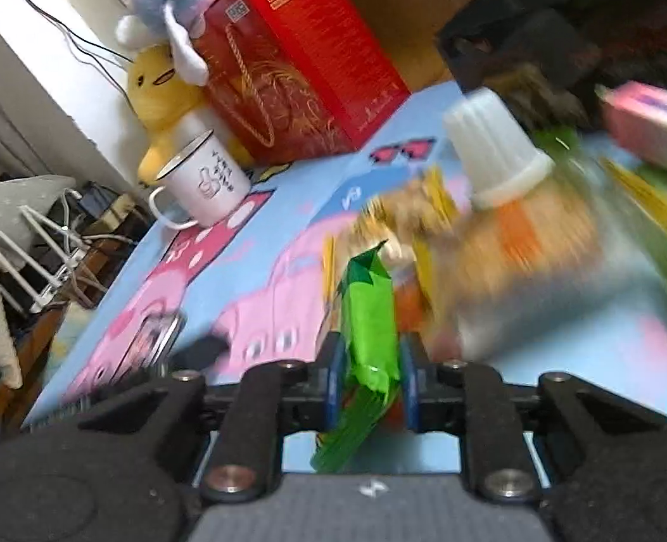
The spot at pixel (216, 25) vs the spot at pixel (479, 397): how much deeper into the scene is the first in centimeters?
approx. 33.4 centimeters

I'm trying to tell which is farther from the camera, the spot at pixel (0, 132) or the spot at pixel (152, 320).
the spot at pixel (0, 132)

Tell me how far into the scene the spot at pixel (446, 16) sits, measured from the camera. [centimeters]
approx. 43.0 centimeters

